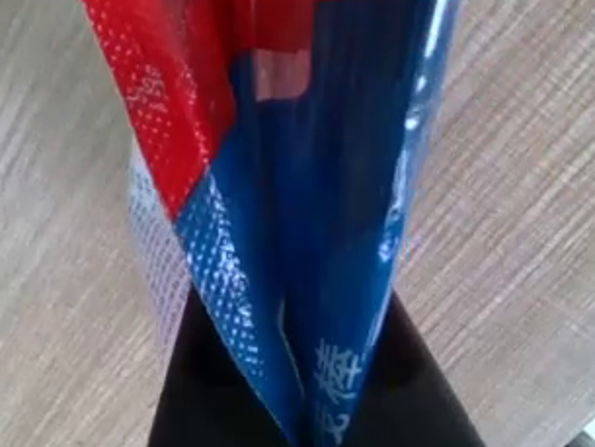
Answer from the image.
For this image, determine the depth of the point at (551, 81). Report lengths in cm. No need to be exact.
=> Looks like 20 cm.
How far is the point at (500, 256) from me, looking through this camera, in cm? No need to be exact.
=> Approximately 22 cm.
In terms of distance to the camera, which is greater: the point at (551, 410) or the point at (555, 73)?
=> The point at (551, 410) is the farther one.
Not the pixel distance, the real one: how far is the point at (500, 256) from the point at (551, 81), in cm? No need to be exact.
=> About 6 cm, straight-line.
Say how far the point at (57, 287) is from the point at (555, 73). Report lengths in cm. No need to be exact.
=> roughly 17 cm
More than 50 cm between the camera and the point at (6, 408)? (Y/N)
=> N
